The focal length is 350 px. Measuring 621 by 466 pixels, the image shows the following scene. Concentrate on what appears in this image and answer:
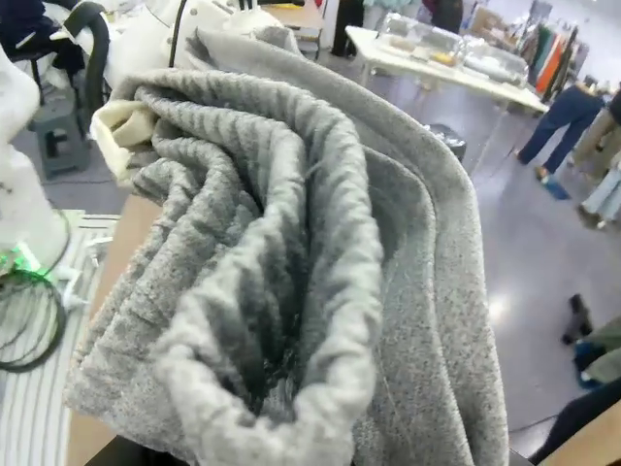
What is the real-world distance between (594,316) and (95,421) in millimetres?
2548

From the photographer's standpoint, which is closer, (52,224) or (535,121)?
(52,224)

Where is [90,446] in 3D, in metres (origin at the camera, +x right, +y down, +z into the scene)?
(-0.272, 0.253, 0.322)

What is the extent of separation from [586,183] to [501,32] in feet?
10.10

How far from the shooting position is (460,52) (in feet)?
5.17

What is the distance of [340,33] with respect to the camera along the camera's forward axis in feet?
12.32

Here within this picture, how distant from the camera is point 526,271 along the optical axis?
1.90m

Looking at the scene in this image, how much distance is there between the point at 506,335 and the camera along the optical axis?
1.57m

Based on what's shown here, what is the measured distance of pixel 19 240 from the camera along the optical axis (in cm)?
54.7

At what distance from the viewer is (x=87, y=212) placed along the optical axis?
1658 millimetres

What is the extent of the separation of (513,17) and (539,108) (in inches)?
167.67

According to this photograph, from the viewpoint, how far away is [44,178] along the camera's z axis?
176.6 cm

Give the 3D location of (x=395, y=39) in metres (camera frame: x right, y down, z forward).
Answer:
(0.451, -1.076, 1.625)

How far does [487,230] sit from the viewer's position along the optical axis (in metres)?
2.10

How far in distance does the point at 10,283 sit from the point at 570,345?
7.877 feet

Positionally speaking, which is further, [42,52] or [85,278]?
[42,52]

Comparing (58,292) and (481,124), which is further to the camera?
(481,124)

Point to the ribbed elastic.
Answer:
(253,252)
